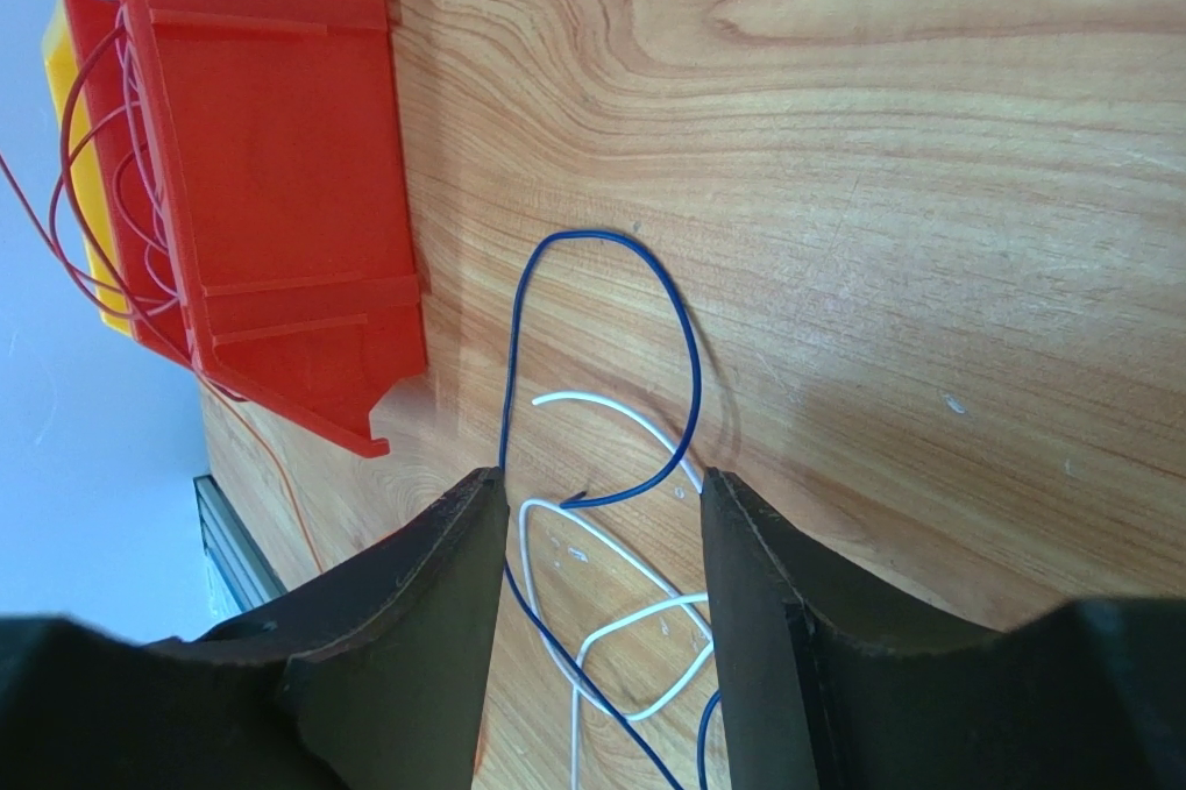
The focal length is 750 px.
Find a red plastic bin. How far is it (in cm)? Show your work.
Position in the image: (263, 54)
Opposite edges: (166, 229), (406, 200)
Size in the image = √((406 − 166)² + (229 − 200)²) = 242 px
True size ≈ 7.8 cm
Distance = focal length × true size ÷ size in the image = 750 × 7.8 ÷ 242 = 24.2 cm
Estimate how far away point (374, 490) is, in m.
0.353
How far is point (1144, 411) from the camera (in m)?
0.105
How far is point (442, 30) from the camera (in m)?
0.229
